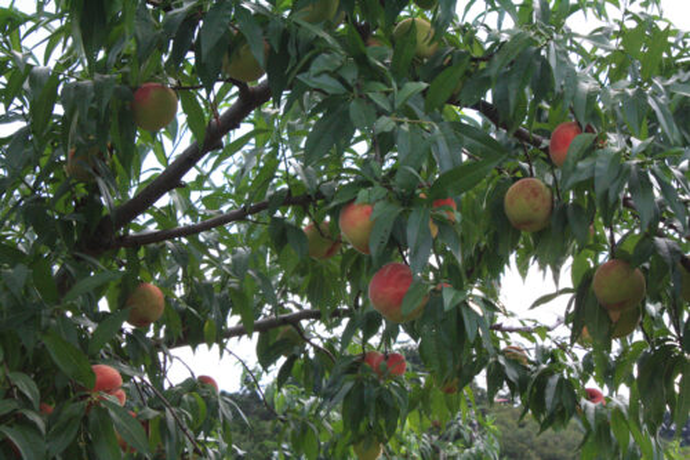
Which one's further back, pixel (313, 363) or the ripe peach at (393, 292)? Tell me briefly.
Pixel (313, 363) is farther.

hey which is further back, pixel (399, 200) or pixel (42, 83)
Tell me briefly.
Pixel (42, 83).

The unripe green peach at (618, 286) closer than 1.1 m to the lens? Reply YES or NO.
NO.

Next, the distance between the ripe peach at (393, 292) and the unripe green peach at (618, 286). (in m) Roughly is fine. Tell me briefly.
It comes to 0.3 m.

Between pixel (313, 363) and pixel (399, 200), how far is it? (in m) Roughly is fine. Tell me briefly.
I get 1.0 m.

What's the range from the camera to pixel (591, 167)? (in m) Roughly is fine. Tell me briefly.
Looks like 1.3 m.

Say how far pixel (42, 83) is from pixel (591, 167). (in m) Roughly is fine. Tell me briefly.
0.7 m

